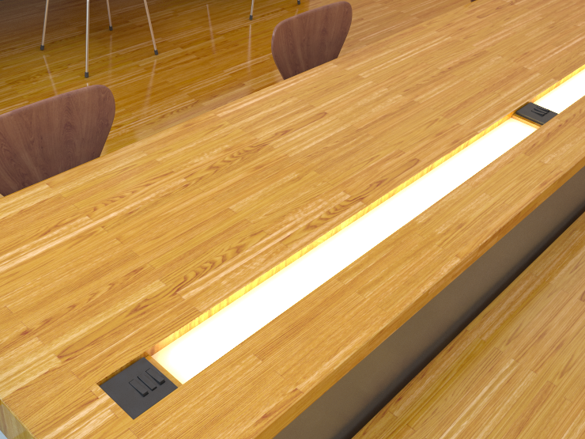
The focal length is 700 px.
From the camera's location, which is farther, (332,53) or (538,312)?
(332,53)

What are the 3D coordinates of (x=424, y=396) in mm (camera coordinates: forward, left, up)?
(1546, -286, -385)

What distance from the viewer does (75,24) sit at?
359 centimetres

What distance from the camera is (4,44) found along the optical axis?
3311 mm

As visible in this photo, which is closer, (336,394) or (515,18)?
(336,394)

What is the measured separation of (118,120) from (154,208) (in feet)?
5.04

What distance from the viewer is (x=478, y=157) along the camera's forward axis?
5.94 feet

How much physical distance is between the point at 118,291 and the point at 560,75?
5.27 ft

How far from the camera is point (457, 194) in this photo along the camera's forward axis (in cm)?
162

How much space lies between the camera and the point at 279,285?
1.34 m

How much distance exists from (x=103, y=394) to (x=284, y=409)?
282 mm

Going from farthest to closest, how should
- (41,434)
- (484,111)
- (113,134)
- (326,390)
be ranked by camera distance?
(113,134), (484,111), (326,390), (41,434)

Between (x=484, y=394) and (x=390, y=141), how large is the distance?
0.64m

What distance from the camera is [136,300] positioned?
1.24 metres

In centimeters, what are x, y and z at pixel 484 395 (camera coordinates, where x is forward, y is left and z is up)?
(157, -42, -39)

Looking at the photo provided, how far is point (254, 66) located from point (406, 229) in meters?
2.12

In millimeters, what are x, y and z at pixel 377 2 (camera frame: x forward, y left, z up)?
(4299, -517, 1321)

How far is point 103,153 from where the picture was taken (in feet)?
8.77

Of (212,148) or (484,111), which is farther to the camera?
(484,111)

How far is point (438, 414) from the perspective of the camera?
151 cm

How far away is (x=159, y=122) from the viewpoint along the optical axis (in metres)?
2.90

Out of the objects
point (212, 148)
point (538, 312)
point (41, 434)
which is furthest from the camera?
point (538, 312)

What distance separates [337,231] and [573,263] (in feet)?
2.77
